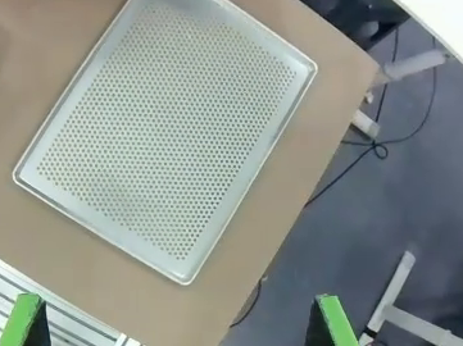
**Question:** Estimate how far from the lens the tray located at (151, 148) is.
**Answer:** 0.677 meters

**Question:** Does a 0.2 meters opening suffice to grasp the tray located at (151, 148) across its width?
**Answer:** nope

